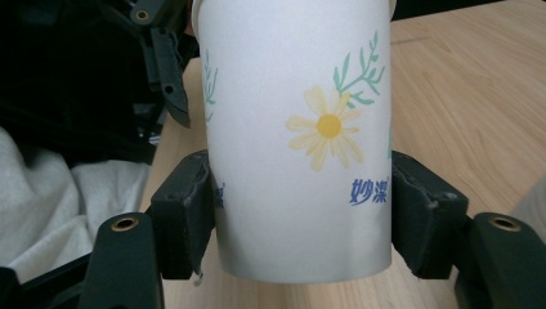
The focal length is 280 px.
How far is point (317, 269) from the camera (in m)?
0.074
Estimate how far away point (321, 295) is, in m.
0.199
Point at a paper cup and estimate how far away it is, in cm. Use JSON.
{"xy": [296, 54], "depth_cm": 7.0}
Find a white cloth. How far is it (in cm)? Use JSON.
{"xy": [59, 201], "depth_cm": 26.5}
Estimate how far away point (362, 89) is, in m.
0.073
